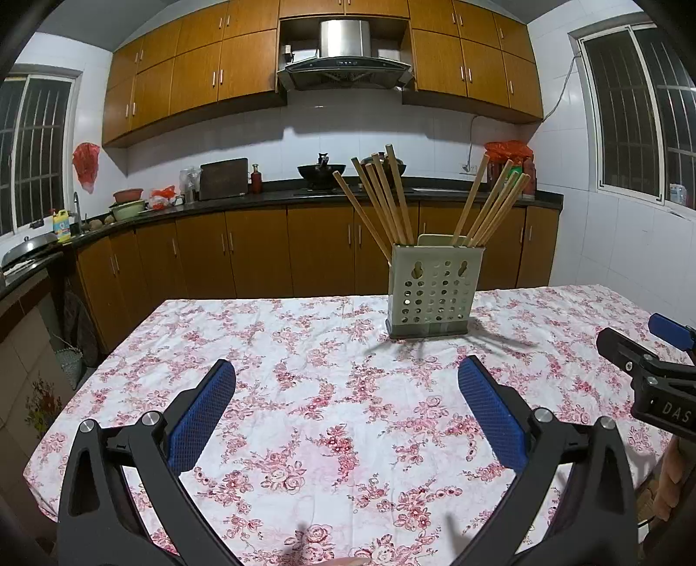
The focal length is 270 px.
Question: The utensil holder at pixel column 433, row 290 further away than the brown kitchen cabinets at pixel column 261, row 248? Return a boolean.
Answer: False

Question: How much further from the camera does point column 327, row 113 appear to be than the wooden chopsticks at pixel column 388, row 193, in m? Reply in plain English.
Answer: Point column 327, row 113 is farther from the camera than the wooden chopsticks at pixel column 388, row 193 by 1.45 m.

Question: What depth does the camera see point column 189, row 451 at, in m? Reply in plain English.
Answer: Point column 189, row 451 lies at roughly 0.07 m from the camera.

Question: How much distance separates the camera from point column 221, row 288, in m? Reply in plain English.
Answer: Along the camera's viewing axis, point column 221, row 288 is 1.61 m out.

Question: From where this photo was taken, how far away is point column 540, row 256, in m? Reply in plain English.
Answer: Along the camera's viewing axis, point column 540, row 256 is 1.61 m out.

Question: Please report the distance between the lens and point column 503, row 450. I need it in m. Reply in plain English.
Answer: Point column 503, row 450 is at a depth of 0.06 m.

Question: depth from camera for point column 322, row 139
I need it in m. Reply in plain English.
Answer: Measured from the camera, point column 322, row 139 is 1.82 m away.

